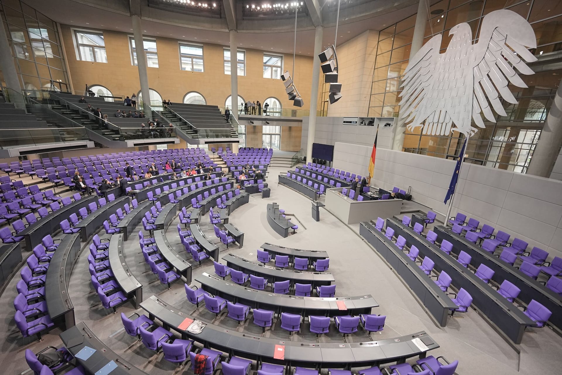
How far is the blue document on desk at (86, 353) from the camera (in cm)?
402.0
